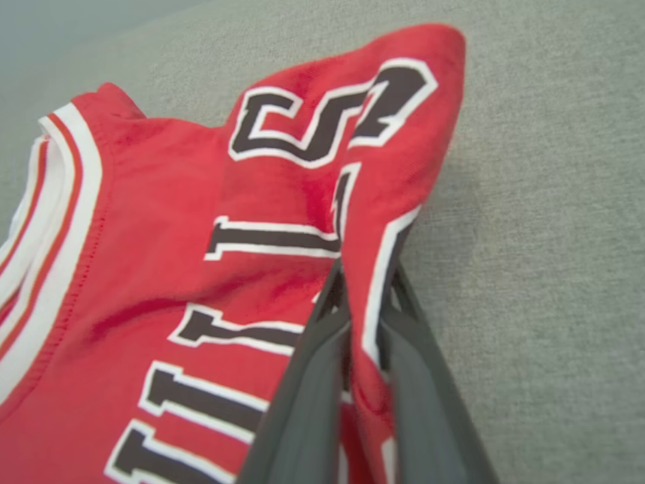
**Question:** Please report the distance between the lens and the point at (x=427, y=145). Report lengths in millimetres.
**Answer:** Around 80 mm.

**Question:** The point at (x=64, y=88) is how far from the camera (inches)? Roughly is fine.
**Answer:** 12 in from the camera.

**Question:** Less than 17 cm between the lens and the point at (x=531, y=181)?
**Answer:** yes

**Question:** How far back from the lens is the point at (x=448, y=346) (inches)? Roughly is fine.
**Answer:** Roughly 4 in from the viewpoint.

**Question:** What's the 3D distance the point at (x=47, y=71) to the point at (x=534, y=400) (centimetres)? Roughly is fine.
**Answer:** That's roughly 47 cm.

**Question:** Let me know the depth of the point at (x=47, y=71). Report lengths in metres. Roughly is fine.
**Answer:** The camera is 0.37 m from the point at (x=47, y=71).

